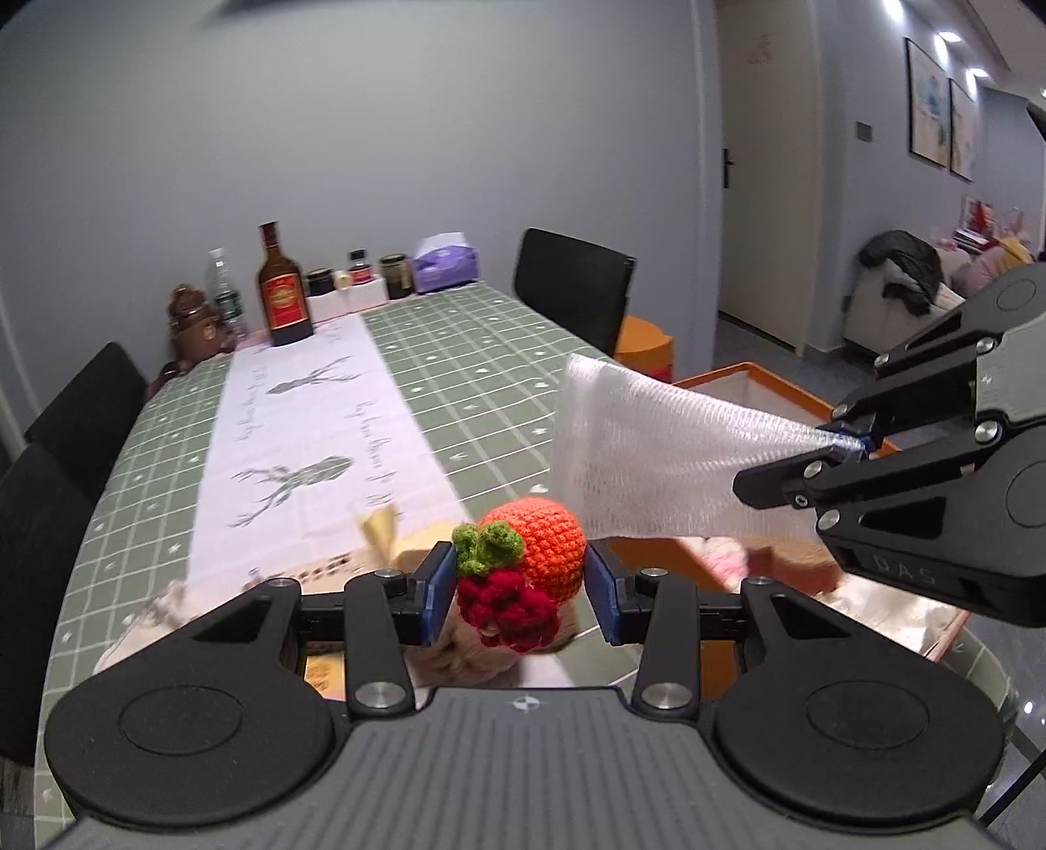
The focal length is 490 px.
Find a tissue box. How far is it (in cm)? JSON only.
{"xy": [445, 265], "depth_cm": 106.5}
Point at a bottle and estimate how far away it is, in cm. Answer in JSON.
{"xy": [282, 295], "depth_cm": 85.9}
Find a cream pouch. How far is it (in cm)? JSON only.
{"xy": [150, 611], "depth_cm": 33.0}
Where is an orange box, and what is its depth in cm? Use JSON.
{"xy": [785, 393], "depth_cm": 39.4}
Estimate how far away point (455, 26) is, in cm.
85.3
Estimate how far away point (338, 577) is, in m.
0.298
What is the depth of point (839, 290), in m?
2.047
